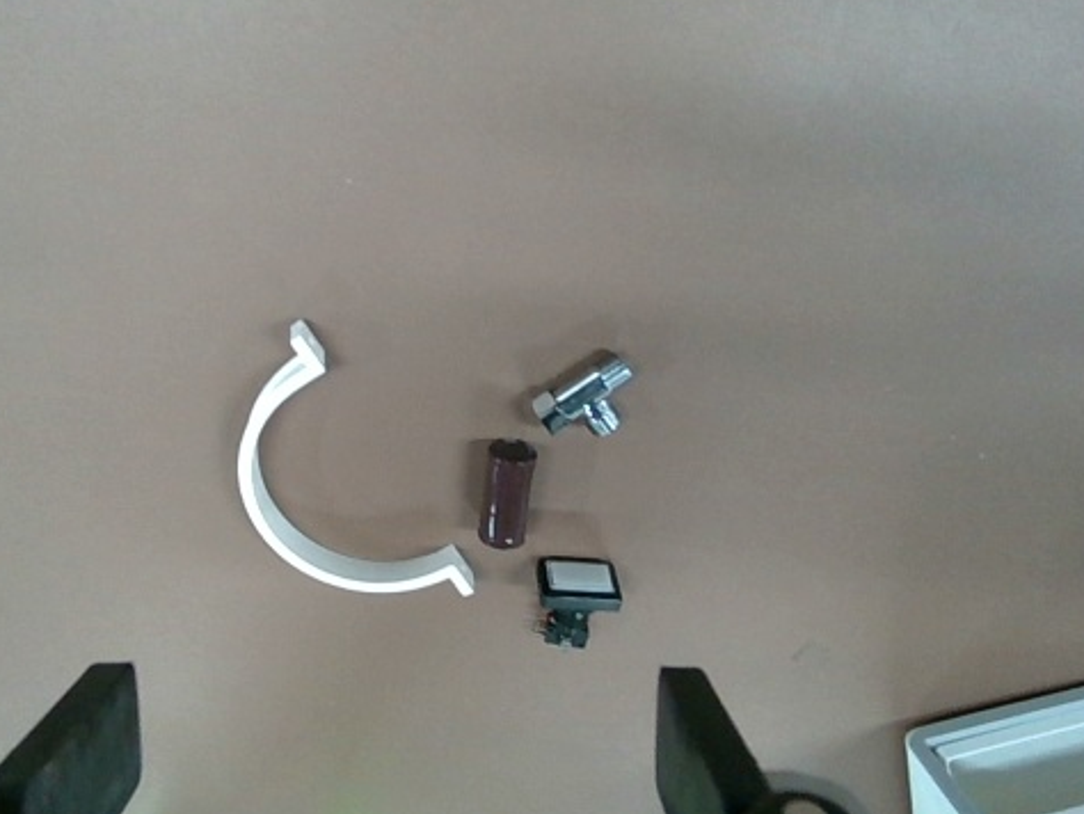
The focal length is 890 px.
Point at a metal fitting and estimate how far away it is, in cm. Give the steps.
Position in the image: (575, 401)
Edge pixels: (551, 431), (632, 372)
Size in the image = √((632 - 551)² + (431 - 372)²) = 100 px
Actual size ≈ 5.7 cm
Distance = focal length · actual size / size in the image = 890 · 5.7 / 100 = 50.7 cm
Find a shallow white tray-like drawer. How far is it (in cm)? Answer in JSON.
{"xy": [1057, 767], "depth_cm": 62.7}
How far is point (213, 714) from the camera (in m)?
0.610
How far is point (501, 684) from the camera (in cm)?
61.0
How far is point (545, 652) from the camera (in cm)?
60.1
